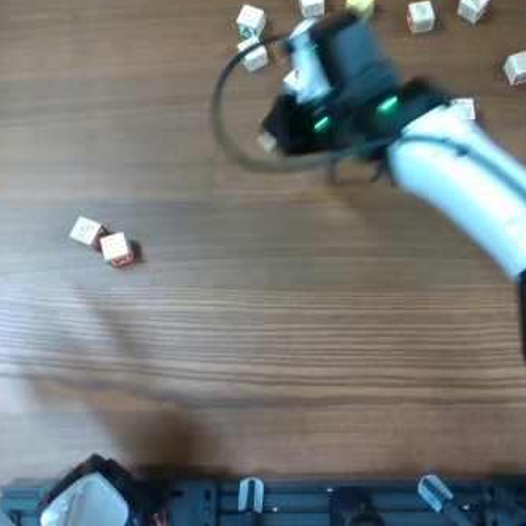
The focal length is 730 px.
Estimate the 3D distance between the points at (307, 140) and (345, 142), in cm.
5.5
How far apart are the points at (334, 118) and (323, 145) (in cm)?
5.9
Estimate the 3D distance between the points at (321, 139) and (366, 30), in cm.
14.1
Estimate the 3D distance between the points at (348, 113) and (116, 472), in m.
0.414
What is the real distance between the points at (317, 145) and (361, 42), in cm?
15.4
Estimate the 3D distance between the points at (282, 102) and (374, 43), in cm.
13.6
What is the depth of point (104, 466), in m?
0.713
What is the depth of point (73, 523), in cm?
57.3
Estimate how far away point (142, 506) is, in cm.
74.1
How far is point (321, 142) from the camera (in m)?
0.761
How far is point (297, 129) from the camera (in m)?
0.760
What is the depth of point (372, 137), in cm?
62.1
